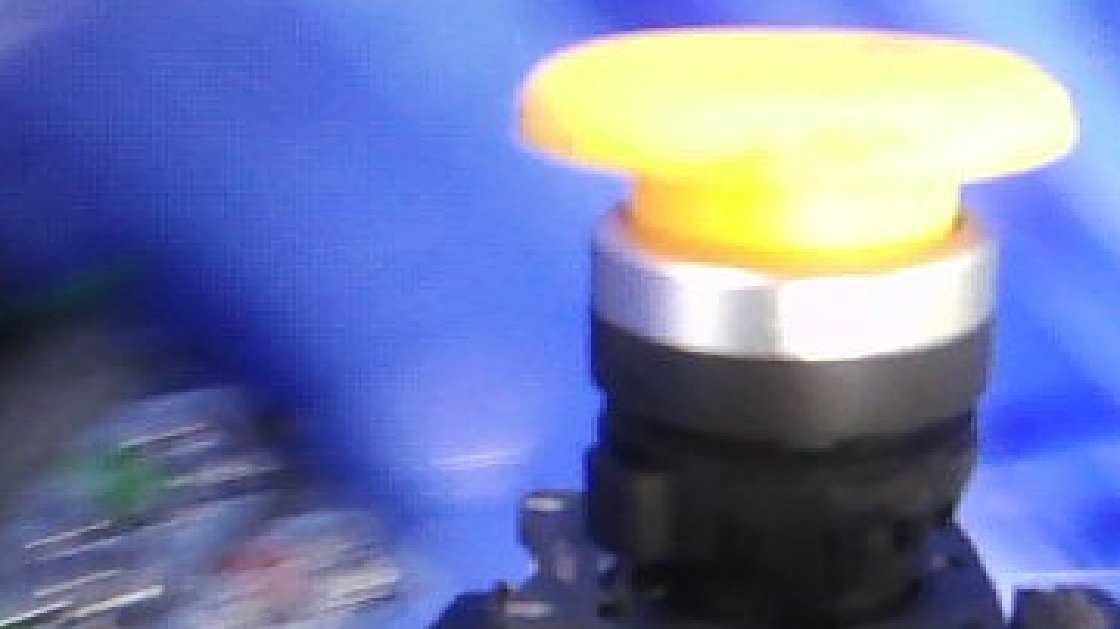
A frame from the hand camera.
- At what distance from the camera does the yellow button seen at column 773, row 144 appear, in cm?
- about 9.1 centimetres
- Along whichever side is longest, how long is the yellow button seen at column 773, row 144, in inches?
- about 1.4 inches
